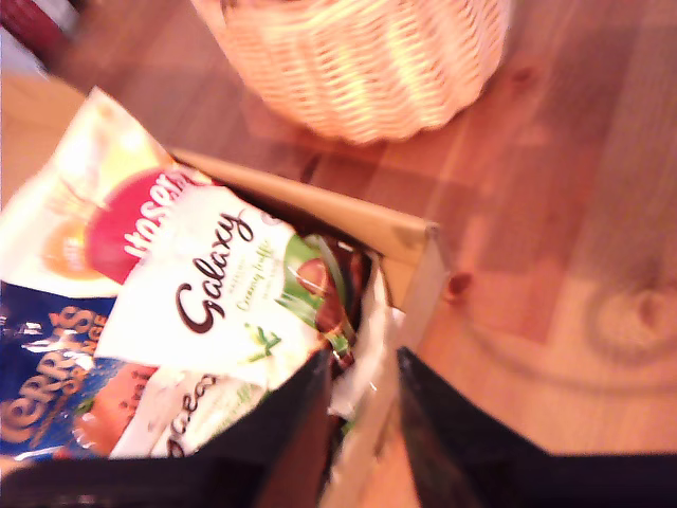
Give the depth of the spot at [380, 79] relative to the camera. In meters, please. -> About 0.268 meters from the camera.
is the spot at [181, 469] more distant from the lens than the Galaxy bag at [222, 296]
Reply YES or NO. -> NO
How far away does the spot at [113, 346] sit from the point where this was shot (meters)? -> It's 0.226 meters away.
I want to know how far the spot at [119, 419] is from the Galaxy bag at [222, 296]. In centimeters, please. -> My estimate is 9.1 centimeters.
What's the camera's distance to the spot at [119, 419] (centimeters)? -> Approximately 26.2 centimeters.
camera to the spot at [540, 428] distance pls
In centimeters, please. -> Maybe 24.6 centimeters.
